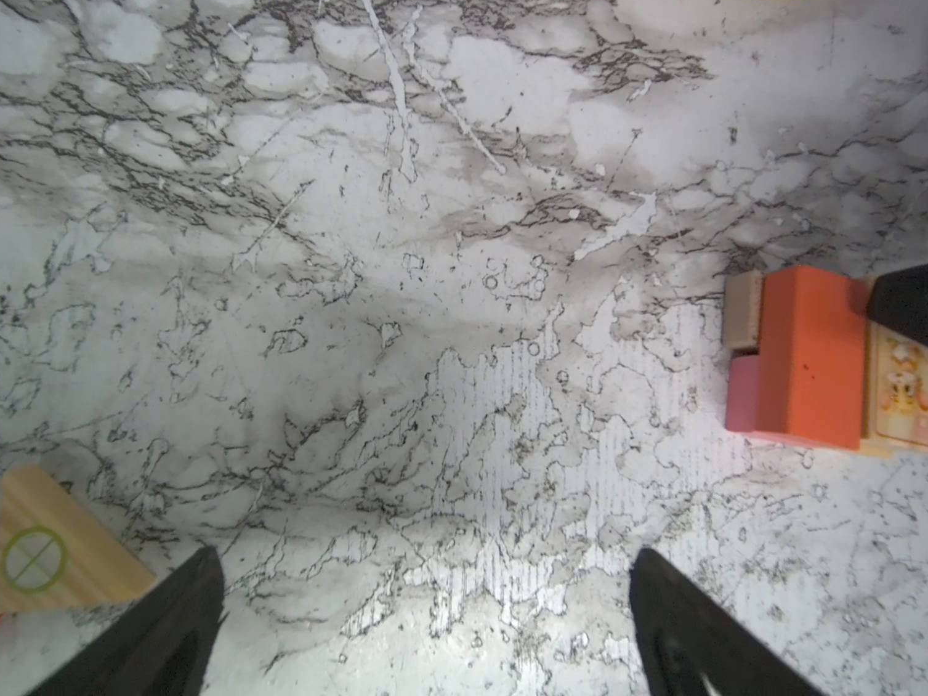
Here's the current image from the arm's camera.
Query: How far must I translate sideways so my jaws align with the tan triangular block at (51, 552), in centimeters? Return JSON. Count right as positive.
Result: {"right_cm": -11.5}
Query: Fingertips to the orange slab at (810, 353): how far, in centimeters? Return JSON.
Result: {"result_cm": 16.0}
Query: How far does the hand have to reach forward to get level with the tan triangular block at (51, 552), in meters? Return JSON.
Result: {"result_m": 0.026}
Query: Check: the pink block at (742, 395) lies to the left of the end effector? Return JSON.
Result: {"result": false}
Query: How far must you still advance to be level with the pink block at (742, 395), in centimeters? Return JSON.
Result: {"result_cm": 7.9}
